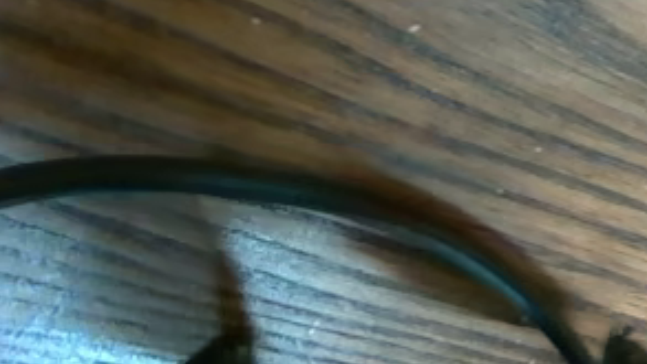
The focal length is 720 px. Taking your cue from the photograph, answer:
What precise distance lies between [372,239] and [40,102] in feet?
0.135

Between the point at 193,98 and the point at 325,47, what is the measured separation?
15mm

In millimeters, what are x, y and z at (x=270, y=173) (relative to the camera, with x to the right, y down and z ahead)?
(-6, -1, 87)

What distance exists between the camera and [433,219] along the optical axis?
9.3 cm

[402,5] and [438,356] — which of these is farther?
[438,356]

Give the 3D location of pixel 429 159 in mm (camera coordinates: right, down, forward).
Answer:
(13, -3, 88)

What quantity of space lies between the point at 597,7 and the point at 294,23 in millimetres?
35

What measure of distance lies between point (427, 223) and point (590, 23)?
0.107 ft

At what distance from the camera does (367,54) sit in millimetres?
80

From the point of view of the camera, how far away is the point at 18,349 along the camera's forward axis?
0.097 metres

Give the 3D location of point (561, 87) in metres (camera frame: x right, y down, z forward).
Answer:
(0.029, -0.012, 0.084)

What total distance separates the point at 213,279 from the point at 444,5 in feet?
0.146

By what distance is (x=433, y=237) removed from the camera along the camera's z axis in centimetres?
9.4

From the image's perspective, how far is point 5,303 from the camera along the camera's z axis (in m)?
0.094

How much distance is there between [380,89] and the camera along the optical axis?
82 mm

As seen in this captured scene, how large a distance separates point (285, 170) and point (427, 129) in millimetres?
18

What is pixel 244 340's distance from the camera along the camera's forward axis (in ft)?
0.305

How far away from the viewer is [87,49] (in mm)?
77

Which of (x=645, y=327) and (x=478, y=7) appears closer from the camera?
(x=478, y=7)

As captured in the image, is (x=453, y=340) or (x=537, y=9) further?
(x=453, y=340)

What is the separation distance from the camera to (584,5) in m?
0.079
